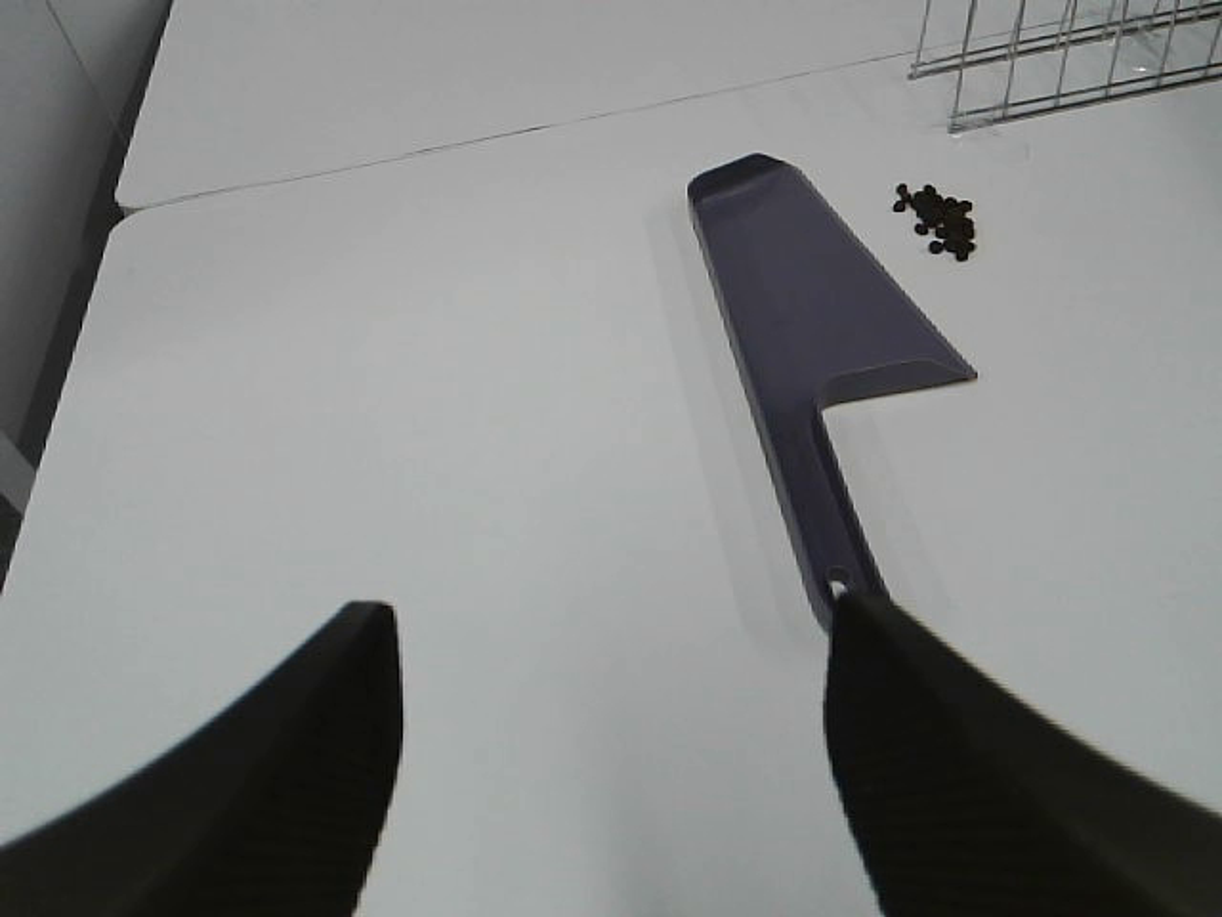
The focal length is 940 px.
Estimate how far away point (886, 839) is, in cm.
10.1
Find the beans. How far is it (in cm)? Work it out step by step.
Position in the image: (936, 218)
Edge pixels: (894, 203), (974, 238)
Apparent size = √((974 - 894)² + (238 - 203)²) = 87 px
Physical size ≈ 5.2 cm
Depth = focal length · physical size / apparent size = 940 · 5.2 / 87 = 56.2 cm
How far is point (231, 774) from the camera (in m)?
0.08
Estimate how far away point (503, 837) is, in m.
0.36
